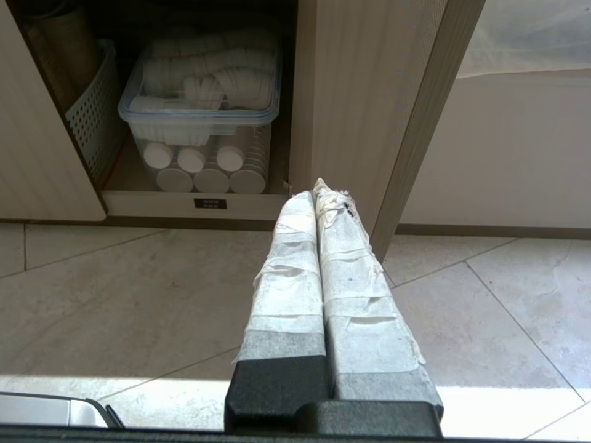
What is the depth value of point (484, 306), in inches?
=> Estimated at 33.9 inches.
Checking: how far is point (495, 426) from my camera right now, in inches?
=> The depth is 27.6 inches.
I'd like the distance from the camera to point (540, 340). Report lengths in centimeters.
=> Somewhere near 81.5 centimeters.
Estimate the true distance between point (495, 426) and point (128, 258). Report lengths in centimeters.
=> Roughly 80.5 centimeters.
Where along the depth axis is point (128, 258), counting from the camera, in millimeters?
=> Somewhere near 876 millimeters.
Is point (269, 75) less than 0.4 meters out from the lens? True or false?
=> False.
